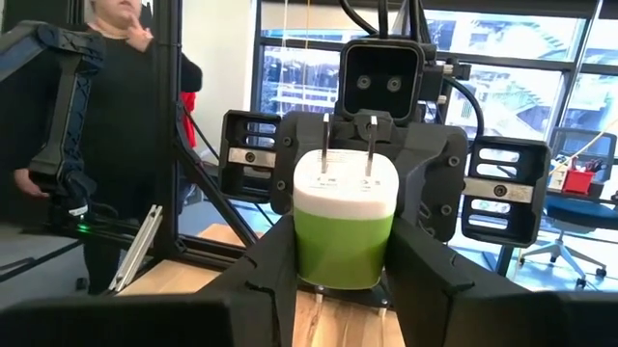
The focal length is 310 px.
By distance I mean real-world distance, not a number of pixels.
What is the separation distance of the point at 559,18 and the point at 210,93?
345.4 centimetres

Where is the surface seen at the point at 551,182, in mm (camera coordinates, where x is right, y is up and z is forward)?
(1446, -57, 1884)

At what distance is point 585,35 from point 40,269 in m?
4.642

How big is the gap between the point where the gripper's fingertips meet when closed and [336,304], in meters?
0.456

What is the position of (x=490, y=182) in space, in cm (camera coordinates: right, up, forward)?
(9.0, -0.5, 15.9)

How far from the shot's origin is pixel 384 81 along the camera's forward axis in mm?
182

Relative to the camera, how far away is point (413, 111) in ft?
0.594

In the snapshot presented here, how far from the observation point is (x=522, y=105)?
3101mm

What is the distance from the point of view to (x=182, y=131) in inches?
21.04

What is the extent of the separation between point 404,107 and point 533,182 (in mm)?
77

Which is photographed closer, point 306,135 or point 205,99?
point 306,135

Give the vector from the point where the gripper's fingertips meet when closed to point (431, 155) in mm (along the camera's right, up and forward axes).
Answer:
(41, 26, 28)

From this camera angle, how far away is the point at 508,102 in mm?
3118

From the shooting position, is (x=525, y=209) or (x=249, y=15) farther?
(x=249, y=15)

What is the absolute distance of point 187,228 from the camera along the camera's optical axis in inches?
24.94

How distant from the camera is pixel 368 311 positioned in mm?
508

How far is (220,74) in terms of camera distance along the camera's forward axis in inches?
125.22

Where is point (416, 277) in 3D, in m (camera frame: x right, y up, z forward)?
(0.025, -0.025, 0.075)

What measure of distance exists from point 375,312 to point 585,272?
9.957 feet

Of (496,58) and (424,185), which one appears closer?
(424,185)

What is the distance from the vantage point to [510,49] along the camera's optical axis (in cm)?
301.0

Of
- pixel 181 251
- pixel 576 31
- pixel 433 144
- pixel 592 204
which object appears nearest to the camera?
pixel 433 144

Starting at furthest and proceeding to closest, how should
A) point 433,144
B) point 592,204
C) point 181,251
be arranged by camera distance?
point 592,204 > point 181,251 > point 433,144

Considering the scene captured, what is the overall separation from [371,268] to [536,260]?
3.341 m

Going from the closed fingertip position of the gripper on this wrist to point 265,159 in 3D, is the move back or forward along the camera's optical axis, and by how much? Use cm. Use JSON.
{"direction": "forward", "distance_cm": 6.9}

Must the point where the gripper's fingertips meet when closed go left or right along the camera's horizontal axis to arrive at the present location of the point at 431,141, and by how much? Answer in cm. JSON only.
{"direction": "right", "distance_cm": 4.3}

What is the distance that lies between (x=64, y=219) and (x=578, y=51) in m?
3.971
